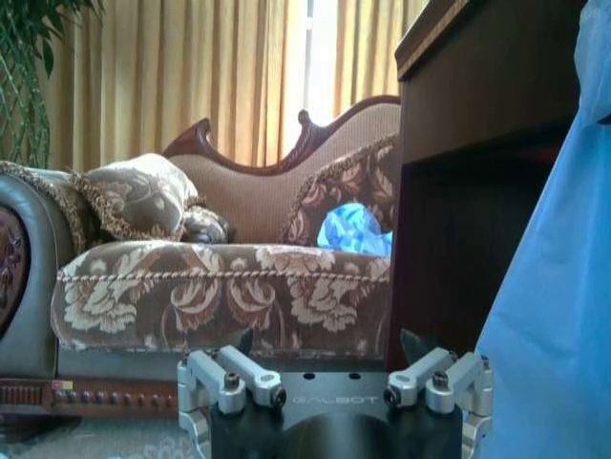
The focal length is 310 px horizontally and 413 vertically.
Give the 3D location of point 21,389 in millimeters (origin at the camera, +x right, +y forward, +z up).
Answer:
(-825, 888, -332)

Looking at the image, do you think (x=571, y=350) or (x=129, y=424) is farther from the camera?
(x=129, y=424)

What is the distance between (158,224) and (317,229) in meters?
0.676

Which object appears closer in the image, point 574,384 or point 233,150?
point 574,384

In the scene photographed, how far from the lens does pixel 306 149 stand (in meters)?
1.836

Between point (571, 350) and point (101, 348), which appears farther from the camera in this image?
point (101, 348)

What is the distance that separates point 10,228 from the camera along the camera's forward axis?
86.5 cm

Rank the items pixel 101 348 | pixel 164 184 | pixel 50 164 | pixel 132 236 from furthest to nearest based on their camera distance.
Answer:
1. pixel 50 164
2. pixel 164 184
3. pixel 132 236
4. pixel 101 348

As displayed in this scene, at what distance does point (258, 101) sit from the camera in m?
2.304

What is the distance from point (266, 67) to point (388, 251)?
5.370ft

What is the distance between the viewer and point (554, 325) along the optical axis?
0.202 meters

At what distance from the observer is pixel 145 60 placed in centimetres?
222.0

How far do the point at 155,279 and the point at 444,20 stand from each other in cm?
80.3

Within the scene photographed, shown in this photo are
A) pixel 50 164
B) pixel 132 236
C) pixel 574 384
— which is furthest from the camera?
pixel 50 164

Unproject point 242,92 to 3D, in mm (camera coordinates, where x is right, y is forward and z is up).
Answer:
(-494, 2303, 797)

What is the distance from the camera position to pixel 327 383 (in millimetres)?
150

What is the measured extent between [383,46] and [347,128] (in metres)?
0.903

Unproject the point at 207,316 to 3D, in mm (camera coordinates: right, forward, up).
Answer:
(-275, 846, -165)

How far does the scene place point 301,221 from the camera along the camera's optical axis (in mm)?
1471

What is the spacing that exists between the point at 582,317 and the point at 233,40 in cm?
248.2

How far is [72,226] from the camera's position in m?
0.926

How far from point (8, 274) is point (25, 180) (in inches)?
8.06

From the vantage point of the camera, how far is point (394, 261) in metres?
0.582
